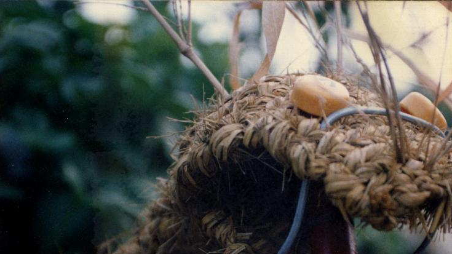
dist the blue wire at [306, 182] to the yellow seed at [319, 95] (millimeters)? 27
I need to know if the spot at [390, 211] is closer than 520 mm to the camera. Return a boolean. True
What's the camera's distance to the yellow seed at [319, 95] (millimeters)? 235
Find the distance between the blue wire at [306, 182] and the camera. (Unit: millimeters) 227
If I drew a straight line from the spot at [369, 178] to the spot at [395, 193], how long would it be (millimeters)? 8
